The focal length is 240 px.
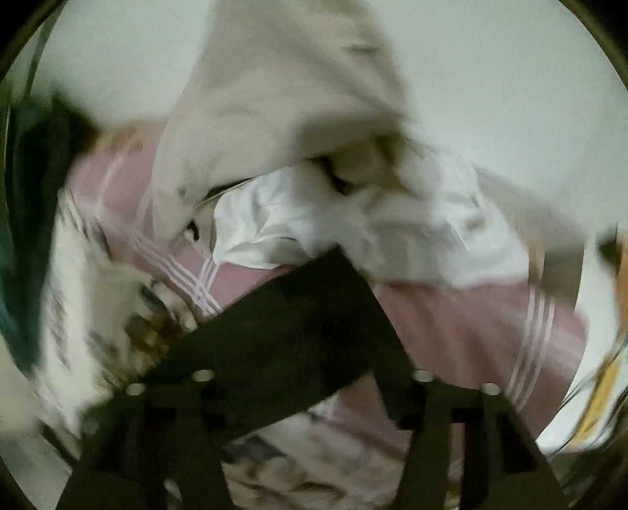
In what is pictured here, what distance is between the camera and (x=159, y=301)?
0.23 metres

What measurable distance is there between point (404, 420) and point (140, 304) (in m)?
0.29

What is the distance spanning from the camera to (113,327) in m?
0.24

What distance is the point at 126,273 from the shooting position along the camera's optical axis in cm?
24.7

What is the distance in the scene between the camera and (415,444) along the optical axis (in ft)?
0.15

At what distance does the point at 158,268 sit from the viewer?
233mm

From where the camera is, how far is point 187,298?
0.717 feet

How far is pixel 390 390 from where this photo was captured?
74 mm

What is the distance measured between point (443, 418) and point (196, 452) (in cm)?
6.9

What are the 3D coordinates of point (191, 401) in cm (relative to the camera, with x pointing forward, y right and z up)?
(6.5, -4.0, -4.6)

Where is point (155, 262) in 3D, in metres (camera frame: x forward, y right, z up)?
(0.235, -0.177, 0.005)

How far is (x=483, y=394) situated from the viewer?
60mm

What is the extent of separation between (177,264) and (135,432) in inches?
8.26

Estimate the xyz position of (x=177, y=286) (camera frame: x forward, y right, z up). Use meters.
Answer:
(0.223, -0.138, -0.021)

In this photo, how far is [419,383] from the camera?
0.07m
